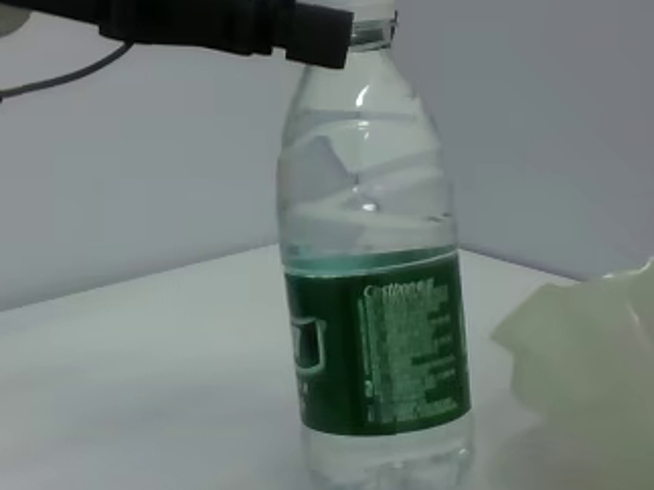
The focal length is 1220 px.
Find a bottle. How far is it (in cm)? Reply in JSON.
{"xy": [363, 185], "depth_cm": 41.0}
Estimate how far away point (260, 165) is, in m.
0.920
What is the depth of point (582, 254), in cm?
72.9
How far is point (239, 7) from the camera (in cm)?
40.8
